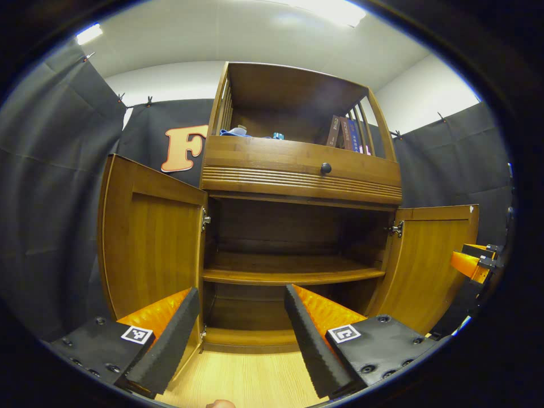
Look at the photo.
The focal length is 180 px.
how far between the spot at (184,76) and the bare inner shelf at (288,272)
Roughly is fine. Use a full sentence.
The direct distance between the spot at (184,76) and the bare inner shelf at (288,272) works out to 165 cm.
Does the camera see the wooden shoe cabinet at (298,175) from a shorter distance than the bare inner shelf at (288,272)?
Yes
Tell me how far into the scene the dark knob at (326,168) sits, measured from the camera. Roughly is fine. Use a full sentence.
Along the camera's viewing axis, the dark knob at (326,168) is 41 cm out.
